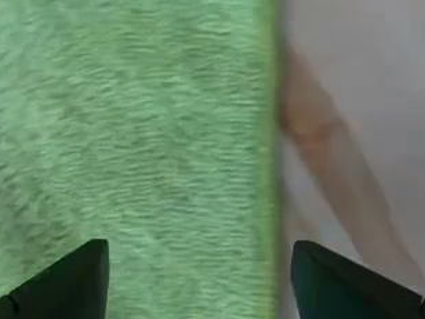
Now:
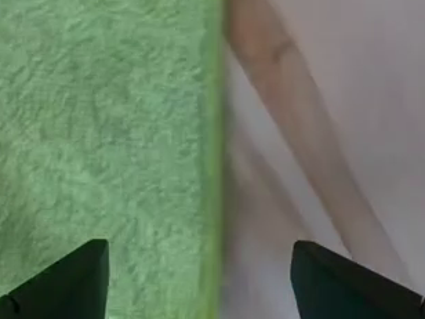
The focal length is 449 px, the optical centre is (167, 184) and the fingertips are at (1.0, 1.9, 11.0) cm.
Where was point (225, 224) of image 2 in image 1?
[278, 288]
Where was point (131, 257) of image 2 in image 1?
[189, 315]
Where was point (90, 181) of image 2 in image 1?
[152, 243]
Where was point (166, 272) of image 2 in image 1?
out of view
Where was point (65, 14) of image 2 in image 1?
[130, 95]
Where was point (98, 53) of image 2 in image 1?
[159, 129]
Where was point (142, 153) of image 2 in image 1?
[199, 219]
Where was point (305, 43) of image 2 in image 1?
[353, 120]
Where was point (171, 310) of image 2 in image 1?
out of view
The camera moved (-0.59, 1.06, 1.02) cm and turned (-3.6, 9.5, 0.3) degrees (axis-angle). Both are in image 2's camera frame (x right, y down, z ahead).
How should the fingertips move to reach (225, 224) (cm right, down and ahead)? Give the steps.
Same point in image 1: (278, 288)
Lens distortion: small
With the camera's turn undone = (278, 288) rotated by (3.6, -9.5, -0.3) degrees = (201, 256)
Parallax in y = 256 - 224 = 32 px
Pixels from centre = 256 - 184 = 72 px
Depth = (focal length · move down - pixels from centre · move ahead) / parallax = (449 · 1.06 - 72 · 1.02) / 32 = (475.94 - 73.44) / 32 = 402.5 / 32 = 12.6 cm
Right of the camera = (x - centre x) · depth / focal length = (225 - 167) · 12.6 / 449 = 1.6 cm
Down from the camera = (y - centre y) · depth / focal length = (224 - 184) · 12.6 / 449 = 1.1 cm
From the fingertips = (right, down, depth) - fingertips = (1.6, 1.1, 12.6) - (1.0, 1.9, 11.0) = (0.6, -0.8, 1.6) cm
Between the fingers? no
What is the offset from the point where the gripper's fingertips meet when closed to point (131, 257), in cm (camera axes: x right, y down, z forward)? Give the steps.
Same point in image 1: (189, 315)
Lens distortion: small
With the camera's turn undone = (189, 315) rotated by (3.6, -9.5, -0.3) degrees = (115, 286)
Parallax in y = 286 - 257 = 29 px
Pixels from centre = 286 - 184 = 102 px
Depth = (focal length · move down - pixels from centre · move ahead) / parallax = (449 · 1.06 - 102 · 1.02) / 29 = (475.94 - 104.04) / 29 = 371.9 / 29 = 12.8 cm
Right of the camera = (x - centre x) · depth / focal length = (131 - 167) · 12.8 / 449 = -1.0 cm
Down from the camera = (y - centre y) · depth / focal length = (257 - 184) · 12.8 / 449 = 2.1 cm
From the fingertips = (right, down, depth) - fingertips = (-1.0, 2.1, 12.8) - (1.0, 1.9, 11.0) = (-2.0, 0.2, 1.8) cm
Between the fingers? no
